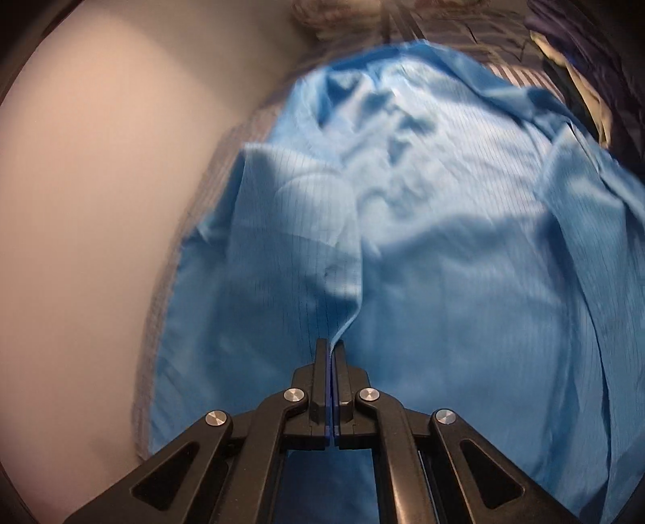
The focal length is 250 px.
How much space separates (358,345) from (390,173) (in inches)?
6.84

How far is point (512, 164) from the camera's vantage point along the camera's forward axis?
0.574 ft

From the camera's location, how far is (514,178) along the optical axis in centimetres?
17.0

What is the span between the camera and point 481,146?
19.7 cm

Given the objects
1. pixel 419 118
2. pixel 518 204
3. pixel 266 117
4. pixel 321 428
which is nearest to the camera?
pixel 321 428

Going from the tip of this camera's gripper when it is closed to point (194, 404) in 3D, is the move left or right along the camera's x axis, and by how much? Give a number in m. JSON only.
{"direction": "left", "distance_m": 0.155}

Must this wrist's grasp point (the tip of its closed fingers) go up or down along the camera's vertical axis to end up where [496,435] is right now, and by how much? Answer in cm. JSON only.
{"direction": "down", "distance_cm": 7.5}

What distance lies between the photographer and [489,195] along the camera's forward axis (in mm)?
179

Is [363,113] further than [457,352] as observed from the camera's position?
Yes

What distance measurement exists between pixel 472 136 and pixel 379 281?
19.8 centimetres

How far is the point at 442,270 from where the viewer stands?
0.593ft

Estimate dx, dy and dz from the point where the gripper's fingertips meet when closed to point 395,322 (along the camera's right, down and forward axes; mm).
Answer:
(54, -2, 55)

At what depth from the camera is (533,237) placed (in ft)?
0.483

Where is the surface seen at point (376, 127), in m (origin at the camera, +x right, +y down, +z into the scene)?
(0.068, -0.188, 0.268)

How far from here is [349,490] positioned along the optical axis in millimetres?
144

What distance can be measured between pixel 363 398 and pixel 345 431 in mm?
14

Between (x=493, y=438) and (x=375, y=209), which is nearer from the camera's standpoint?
(x=493, y=438)

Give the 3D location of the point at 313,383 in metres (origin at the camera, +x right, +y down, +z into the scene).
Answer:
(-0.004, 0.042, 0.092)

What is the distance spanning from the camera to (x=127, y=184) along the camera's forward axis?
354 millimetres

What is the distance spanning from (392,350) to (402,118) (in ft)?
0.889

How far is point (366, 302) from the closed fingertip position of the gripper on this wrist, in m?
0.077

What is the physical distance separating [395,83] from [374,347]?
0.350 meters

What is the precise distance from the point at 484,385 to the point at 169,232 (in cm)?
56.3

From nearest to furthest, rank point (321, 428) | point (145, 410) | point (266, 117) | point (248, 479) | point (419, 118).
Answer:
point (248, 479) < point (321, 428) < point (419, 118) < point (145, 410) < point (266, 117)

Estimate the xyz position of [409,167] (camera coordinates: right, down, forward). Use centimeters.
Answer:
(8.9, -11.2, 22.8)

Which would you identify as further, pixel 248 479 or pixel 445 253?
pixel 445 253

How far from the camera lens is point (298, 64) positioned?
615 millimetres
